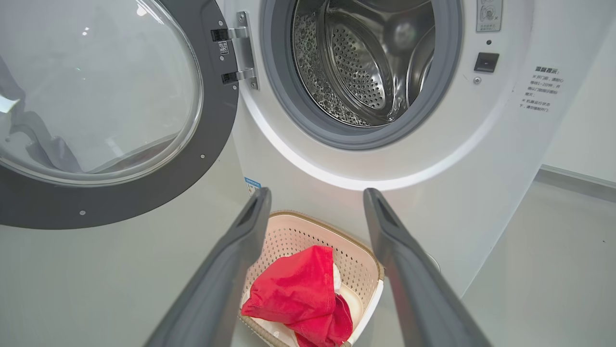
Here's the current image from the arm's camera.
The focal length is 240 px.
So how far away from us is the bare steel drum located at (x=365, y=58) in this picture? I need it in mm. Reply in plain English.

The estimated depth of the bare steel drum located at (x=365, y=58) from the camera is 699 mm.

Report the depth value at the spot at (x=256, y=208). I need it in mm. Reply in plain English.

The distance between the lens and the spot at (x=256, y=208) is 94 mm.

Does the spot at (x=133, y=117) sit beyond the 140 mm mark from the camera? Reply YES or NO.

YES

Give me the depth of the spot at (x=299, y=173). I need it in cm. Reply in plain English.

Measured from the camera, the spot at (x=299, y=173) is 51.8 cm away.

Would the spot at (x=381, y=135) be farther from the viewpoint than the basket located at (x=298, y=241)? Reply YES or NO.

NO

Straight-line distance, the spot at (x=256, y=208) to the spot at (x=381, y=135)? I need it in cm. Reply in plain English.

The spot at (x=381, y=135) lies at a distance from the spot at (x=256, y=208) of about 34.3 cm.

